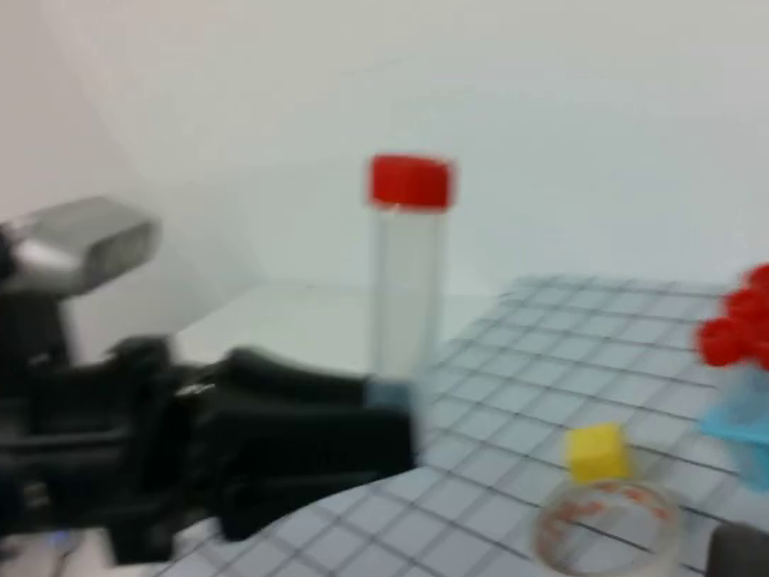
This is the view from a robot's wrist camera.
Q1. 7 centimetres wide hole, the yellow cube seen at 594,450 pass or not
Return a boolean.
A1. true

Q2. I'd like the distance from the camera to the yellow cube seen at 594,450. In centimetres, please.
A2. around 50 centimetres

